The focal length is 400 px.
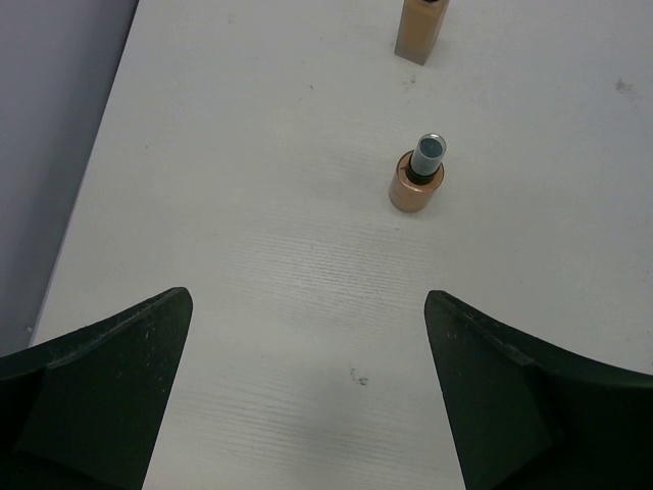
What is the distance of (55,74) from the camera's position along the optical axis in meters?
0.358

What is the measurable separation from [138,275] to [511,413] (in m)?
0.332

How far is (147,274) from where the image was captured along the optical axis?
34.7cm

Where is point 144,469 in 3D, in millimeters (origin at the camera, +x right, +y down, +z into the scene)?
(-51, 62, 113)

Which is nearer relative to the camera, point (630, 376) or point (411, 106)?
point (630, 376)

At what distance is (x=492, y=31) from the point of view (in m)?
0.377

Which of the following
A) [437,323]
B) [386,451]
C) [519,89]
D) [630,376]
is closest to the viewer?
[630,376]

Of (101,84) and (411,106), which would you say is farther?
(101,84)

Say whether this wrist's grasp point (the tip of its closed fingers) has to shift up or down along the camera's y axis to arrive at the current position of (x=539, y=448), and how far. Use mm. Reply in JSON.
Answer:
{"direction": "down", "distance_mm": 19}

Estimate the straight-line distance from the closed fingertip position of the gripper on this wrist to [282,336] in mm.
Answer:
192

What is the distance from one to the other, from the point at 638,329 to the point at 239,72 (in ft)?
1.358

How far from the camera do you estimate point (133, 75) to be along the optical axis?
1.265ft

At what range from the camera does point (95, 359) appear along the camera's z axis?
0.088m

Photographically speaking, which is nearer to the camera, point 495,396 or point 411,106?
point 495,396

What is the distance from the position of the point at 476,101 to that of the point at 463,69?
0.034m

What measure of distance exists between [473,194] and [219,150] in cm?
23.2

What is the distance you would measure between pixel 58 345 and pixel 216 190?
0.926 feet

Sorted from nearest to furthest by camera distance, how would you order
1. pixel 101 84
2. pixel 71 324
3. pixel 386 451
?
1. pixel 386 451
2. pixel 71 324
3. pixel 101 84

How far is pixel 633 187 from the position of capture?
0.342 metres

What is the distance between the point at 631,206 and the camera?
1.110 feet

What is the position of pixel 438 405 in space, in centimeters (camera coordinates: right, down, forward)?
(9.3, 12.2, 31.6)

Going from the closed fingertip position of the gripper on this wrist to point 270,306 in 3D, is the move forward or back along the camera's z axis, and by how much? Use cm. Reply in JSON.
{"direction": "forward", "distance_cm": 18.7}

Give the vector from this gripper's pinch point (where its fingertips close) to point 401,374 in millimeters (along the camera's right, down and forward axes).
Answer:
(70, 82, 172)

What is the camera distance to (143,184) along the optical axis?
1.193 ft

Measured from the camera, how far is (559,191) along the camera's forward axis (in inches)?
13.54

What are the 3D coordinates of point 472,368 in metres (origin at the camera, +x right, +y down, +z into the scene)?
(0.039, 0.030, 0.103)

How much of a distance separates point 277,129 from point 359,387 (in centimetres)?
23.8
